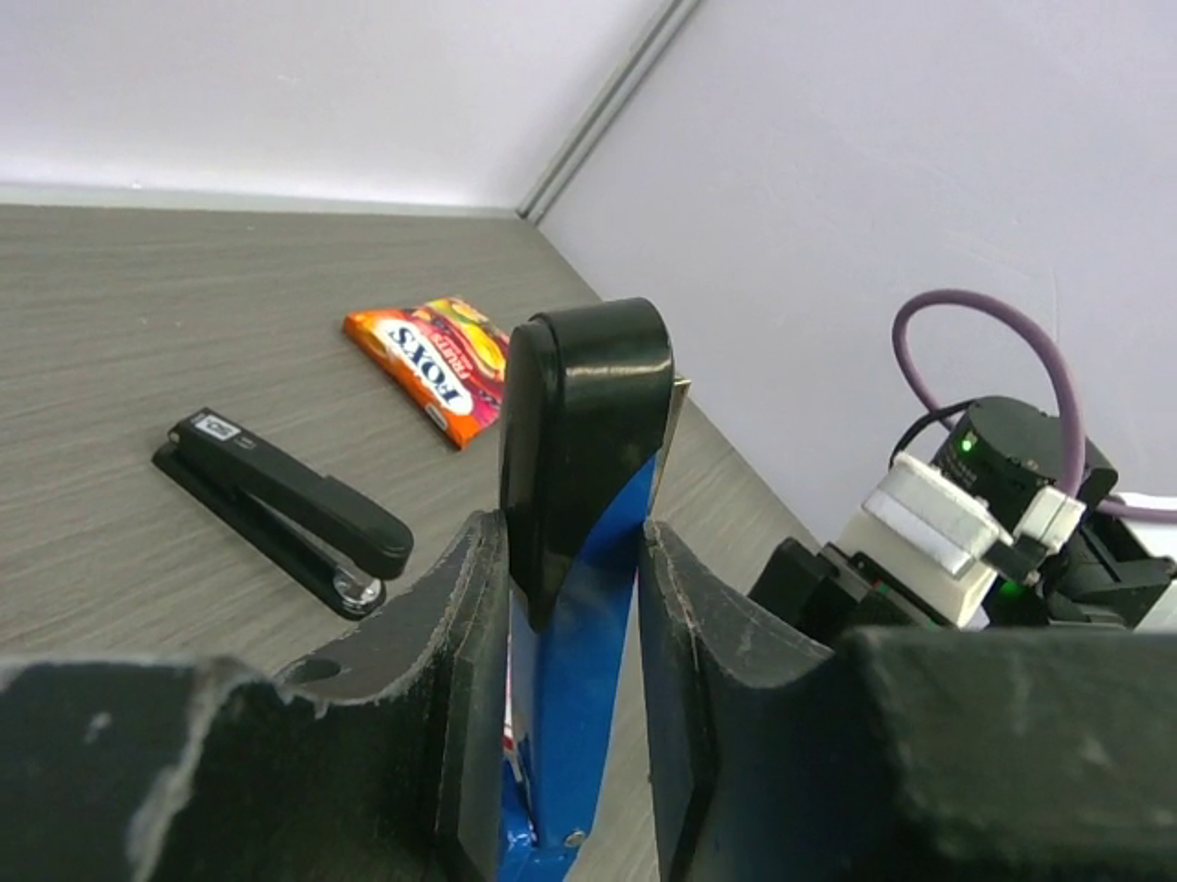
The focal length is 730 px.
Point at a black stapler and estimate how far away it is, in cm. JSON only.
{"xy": [287, 509], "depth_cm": 39.1}
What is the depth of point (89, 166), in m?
0.513
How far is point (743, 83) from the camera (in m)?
0.835
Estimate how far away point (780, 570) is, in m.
0.305
